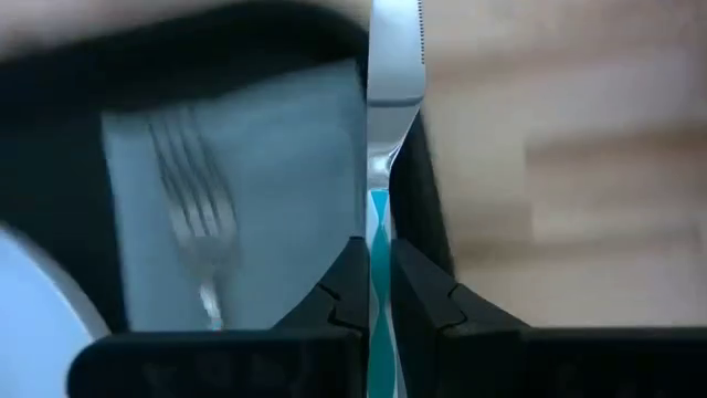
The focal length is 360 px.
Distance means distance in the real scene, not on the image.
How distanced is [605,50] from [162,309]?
230mm

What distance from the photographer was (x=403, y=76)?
111 mm

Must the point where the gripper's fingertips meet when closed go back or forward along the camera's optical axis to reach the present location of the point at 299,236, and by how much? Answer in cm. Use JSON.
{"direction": "forward", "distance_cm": 4.6}

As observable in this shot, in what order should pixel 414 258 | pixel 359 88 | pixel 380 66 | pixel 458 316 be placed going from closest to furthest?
pixel 458 316, pixel 414 258, pixel 380 66, pixel 359 88

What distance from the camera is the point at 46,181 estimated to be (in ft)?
0.571

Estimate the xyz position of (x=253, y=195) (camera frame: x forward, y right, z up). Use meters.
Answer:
(0.156, -0.043, 0.001)

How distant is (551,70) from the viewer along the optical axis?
162 millimetres

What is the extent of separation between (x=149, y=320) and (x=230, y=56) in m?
0.124

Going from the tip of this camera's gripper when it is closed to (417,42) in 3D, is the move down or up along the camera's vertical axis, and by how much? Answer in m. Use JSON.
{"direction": "up", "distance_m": 0.067}

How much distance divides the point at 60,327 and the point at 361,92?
0.167 metres

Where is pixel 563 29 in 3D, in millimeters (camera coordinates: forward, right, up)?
(161, 96, 76)

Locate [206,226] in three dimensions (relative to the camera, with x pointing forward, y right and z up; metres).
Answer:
(0.158, -0.064, -0.012)

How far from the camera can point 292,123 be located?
0.155 metres

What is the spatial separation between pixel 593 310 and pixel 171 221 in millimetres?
193

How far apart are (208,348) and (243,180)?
129 millimetres

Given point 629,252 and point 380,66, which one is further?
point 629,252

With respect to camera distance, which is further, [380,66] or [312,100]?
[312,100]

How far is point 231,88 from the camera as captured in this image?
0.162m

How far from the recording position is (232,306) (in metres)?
0.156

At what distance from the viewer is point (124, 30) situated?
0.569 feet

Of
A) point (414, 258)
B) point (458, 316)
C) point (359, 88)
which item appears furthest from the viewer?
point (359, 88)

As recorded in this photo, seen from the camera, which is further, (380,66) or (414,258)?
(380,66)

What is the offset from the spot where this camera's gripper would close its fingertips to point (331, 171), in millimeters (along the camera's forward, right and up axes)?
(42, -19, 29)

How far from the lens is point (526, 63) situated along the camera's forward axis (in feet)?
0.535

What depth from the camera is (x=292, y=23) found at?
0.532ft

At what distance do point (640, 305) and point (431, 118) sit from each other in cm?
12.5

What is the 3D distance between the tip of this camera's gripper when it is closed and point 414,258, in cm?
2.0
